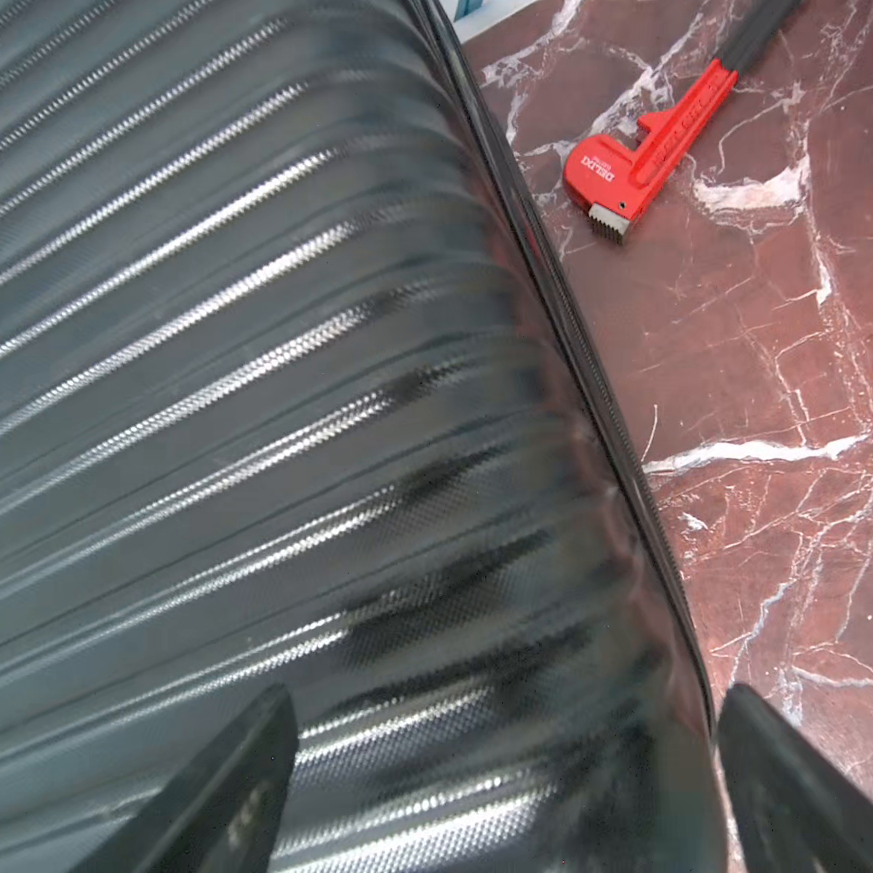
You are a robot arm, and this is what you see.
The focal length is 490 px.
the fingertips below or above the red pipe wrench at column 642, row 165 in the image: below
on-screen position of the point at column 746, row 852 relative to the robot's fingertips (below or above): below
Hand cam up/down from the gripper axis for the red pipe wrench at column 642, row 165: up
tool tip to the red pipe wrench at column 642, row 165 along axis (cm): 28.4
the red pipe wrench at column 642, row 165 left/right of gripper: right
